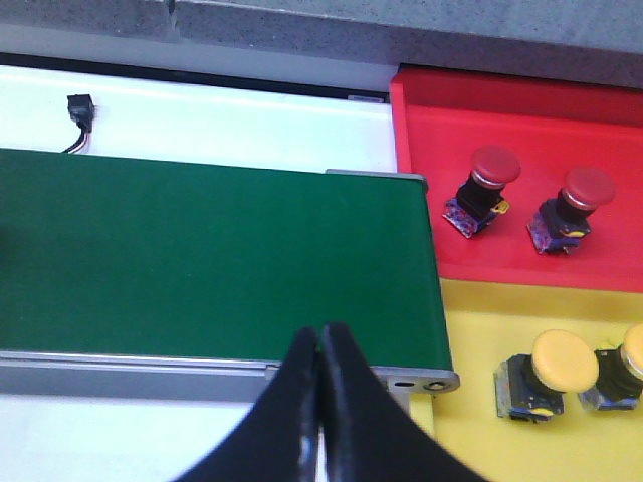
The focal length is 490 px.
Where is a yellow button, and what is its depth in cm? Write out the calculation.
Position in the image: (566, 366)
Edge pixels: (532, 360), (596, 360)
Span in pixels = 596 - 532 = 64 px
Real span ≈ 3.5 cm
Distance = focal length · real span / span in pixels = 490 · 3.5 / 64 = 26.8 cm
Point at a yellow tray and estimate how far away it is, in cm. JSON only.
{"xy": [494, 320], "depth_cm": 38.5}
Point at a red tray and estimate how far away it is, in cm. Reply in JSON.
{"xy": [561, 126], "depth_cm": 53.1}
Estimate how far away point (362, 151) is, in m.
0.49
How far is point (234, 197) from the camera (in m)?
0.35
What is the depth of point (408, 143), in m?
0.49
